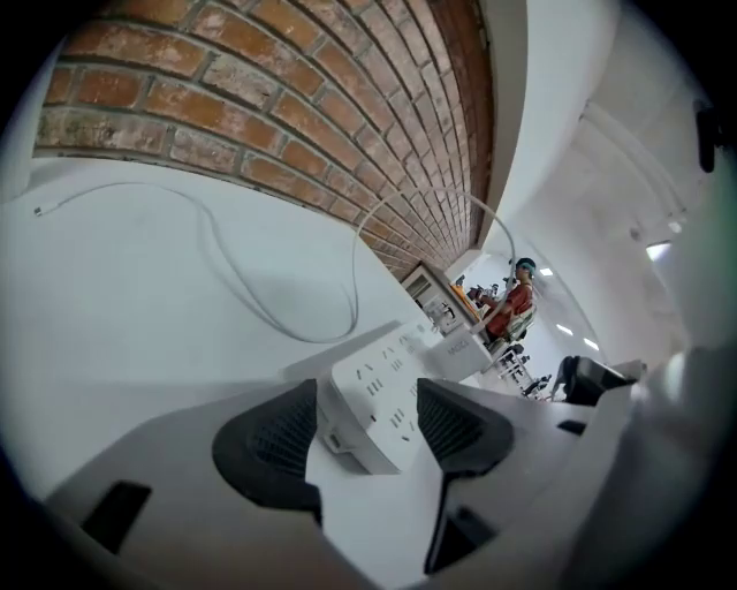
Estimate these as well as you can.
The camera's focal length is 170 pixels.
**Using depth, how far is pixel (x=473, y=228) from pixel (x=223, y=267)? I need it in inches. Roughly is fine. Leave out the unit.**
82

**Please tell me whether pixel (x=252, y=194) or pixel (x=245, y=323) is farther from the camera.**
pixel (x=252, y=194)

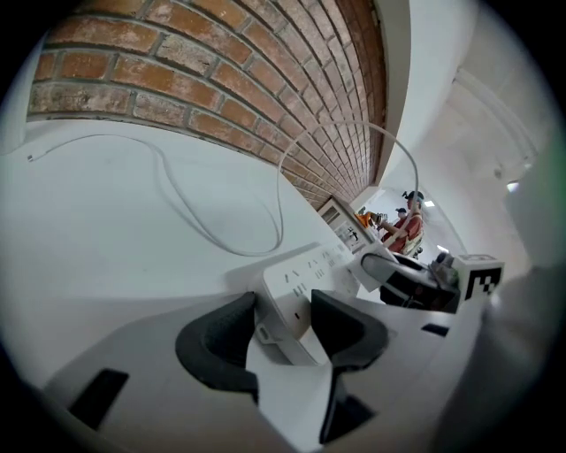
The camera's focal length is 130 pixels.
**Using depth, how far is pixel (x=353, y=197) from pixel (x=330, y=199)? I need it in inches. Roughly is fine. Leave out the unit.**
50

**Please tell me whether pixel (x=298, y=288) or pixel (x=330, y=199) is farther from the camera.**
pixel (x=330, y=199)

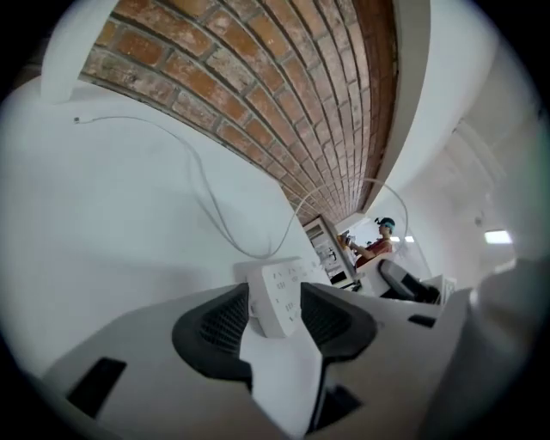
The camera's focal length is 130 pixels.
**Using depth, how far is pixel (x=203, y=209) from pixel (x=302, y=176)? I need it in inches. Roughly is fine. Leave out the unit.**
23

**Please tell me whether pixel (x=344, y=269) or pixel (x=202, y=246) is farther from the camera.**
pixel (x=344, y=269)

